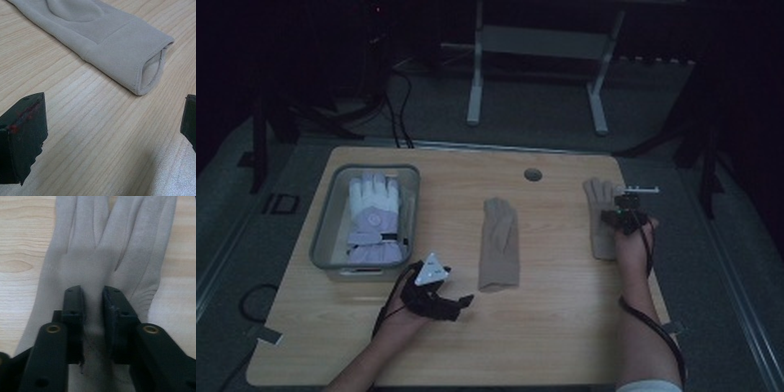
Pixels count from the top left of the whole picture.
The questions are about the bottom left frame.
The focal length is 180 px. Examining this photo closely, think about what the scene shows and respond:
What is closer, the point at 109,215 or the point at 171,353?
the point at 171,353

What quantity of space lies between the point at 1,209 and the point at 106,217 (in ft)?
0.314

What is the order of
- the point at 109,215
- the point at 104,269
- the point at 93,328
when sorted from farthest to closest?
the point at 109,215
the point at 104,269
the point at 93,328

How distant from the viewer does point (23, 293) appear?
0.390ft

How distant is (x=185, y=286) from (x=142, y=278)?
0.036m

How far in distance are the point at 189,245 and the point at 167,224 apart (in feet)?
0.079

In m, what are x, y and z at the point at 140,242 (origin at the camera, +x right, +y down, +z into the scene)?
(0.029, -0.036, 0.127)

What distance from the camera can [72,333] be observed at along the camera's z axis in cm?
7.5

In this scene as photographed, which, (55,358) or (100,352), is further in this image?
(100,352)

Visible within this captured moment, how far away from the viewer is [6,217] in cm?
14.7

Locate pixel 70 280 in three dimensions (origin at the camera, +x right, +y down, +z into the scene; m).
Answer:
(-0.018, -0.009, 0.116)

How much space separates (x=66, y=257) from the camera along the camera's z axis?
0.127m

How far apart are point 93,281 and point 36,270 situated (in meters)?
0.044

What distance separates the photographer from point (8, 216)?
147 millimetres

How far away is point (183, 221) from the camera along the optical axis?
15.1 centimetres

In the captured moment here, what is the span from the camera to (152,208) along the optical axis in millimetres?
141

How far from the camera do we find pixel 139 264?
118mm
